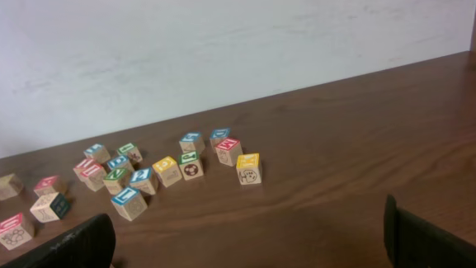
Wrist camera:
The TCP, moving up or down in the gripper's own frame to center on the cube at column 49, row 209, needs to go 0.177 meters down.
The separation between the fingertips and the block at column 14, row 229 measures 0.406 meters.
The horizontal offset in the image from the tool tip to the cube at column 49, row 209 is 0.278 meters left.
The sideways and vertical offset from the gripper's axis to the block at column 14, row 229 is 0.305 meters left and 0.184 meters down.
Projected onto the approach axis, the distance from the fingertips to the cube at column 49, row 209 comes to 0.227 meters.
